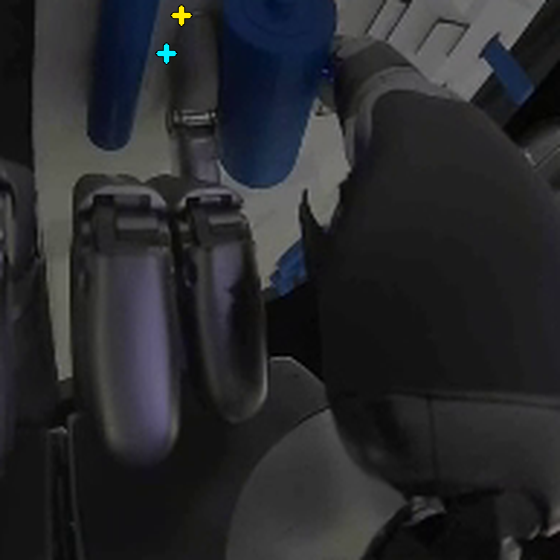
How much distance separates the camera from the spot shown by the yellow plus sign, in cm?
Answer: about 9.0 cm
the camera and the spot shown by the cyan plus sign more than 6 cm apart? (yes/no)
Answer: yes
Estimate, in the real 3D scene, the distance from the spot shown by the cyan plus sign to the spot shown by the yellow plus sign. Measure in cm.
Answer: about 1.1 cm
